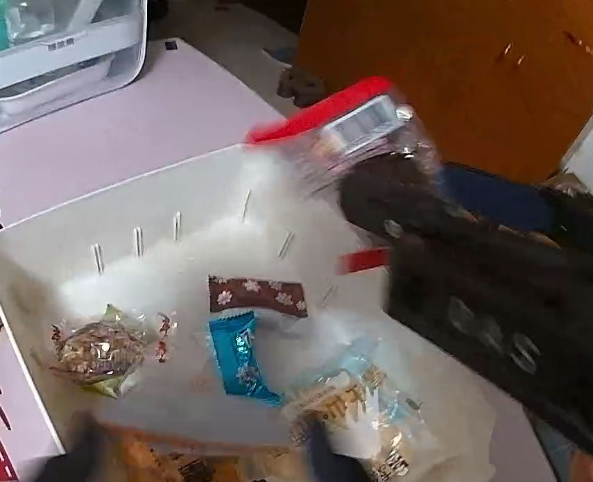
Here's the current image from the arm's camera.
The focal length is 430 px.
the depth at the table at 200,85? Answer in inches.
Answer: 22.5 inches
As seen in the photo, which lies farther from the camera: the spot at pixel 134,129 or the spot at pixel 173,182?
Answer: the spot at pixel 134,129
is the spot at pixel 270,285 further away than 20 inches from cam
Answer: no
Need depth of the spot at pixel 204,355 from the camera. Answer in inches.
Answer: 12.4 inches
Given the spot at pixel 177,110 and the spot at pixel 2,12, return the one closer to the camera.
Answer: the spot at pixel 2,12
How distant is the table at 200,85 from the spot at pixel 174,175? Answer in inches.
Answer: 12.0 inches
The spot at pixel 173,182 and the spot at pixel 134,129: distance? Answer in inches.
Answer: 7.7 inches
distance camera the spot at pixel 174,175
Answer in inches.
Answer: 12.6 inches
